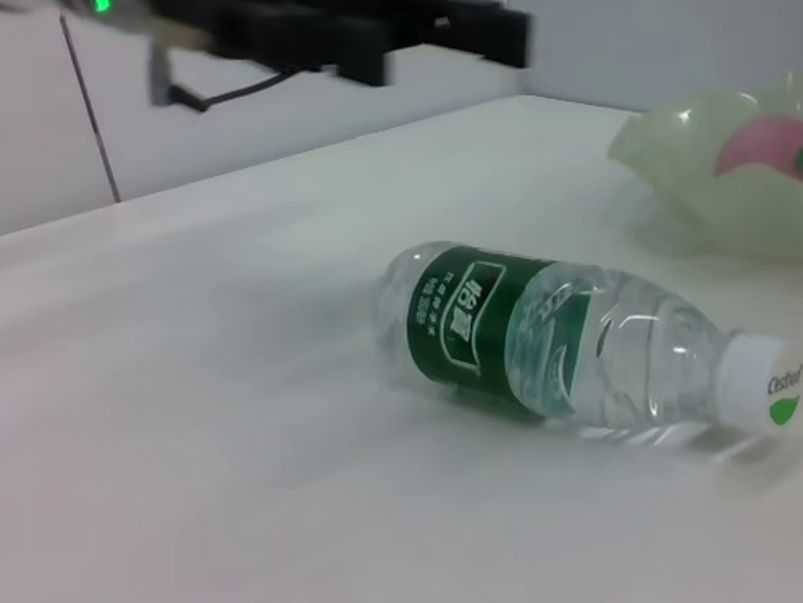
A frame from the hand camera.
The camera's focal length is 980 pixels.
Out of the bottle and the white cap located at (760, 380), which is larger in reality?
The bottle.
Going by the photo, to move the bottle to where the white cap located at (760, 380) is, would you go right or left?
Right.
